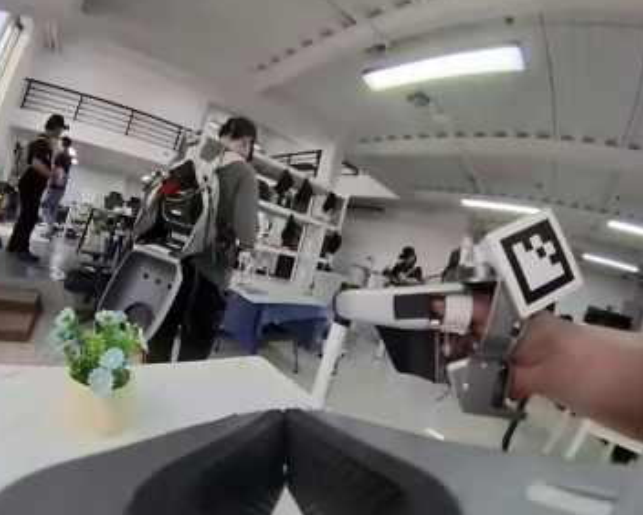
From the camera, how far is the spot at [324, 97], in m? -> I'd say 3.10 m.
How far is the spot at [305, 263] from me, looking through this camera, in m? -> 3.92 m, roughly.
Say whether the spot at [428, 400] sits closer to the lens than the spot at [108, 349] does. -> No.
